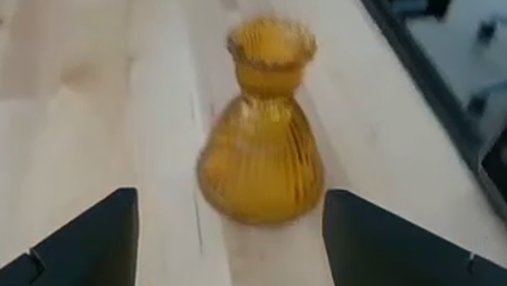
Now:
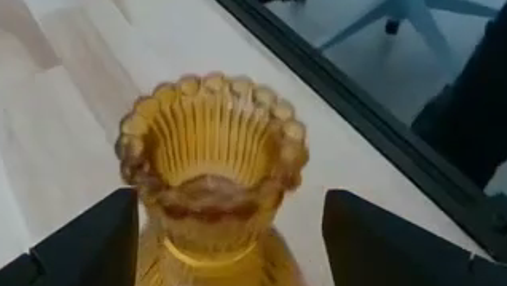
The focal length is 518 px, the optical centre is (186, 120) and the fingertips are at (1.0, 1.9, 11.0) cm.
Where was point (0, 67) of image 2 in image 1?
[202, 4]
